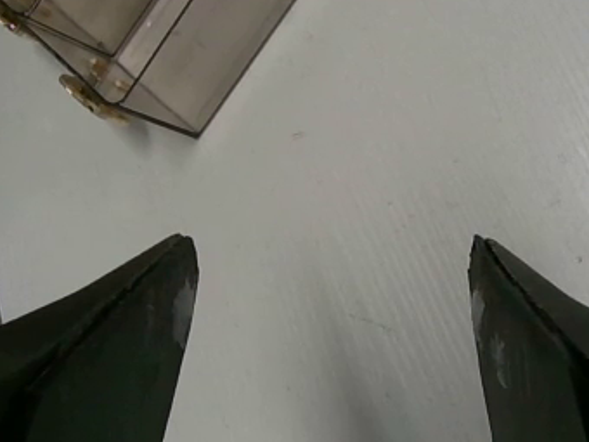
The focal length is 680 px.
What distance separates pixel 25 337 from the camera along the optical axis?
9.6cm

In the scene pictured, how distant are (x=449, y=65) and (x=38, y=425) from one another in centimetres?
24.8

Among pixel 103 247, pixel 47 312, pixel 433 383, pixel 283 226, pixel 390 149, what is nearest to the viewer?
pixel 47 312

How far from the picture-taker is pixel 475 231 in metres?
0.28

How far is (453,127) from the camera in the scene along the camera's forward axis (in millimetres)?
288

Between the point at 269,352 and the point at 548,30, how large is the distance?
0.19m

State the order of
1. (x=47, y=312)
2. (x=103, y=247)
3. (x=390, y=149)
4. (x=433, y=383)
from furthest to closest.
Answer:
(x=103, y=247), (x=390, y=149), (x=433, y=383), (x=47, y=312)

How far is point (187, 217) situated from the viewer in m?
0.35

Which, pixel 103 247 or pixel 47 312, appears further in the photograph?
pixel 103 247

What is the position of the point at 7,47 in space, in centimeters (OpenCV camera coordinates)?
(-17.6, -10.7, 42.8)

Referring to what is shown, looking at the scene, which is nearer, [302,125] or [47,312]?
[47,312]

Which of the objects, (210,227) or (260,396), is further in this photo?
(210,227)

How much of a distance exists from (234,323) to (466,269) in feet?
0.37

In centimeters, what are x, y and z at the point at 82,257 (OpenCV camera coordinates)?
(-11.2, 1.9, 37.6)

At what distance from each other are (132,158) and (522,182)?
0.20 m

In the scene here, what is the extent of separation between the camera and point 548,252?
0.26m

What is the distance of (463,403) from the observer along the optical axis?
0.892ft

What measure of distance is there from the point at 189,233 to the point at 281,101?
80 mm

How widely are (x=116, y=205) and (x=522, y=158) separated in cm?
21.2

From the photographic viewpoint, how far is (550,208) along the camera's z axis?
0.27 metres

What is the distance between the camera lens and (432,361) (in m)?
0.28

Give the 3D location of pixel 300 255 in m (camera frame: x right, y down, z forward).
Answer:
(0.003, 0.016, 0.315)

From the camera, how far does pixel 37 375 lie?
8.5 cm
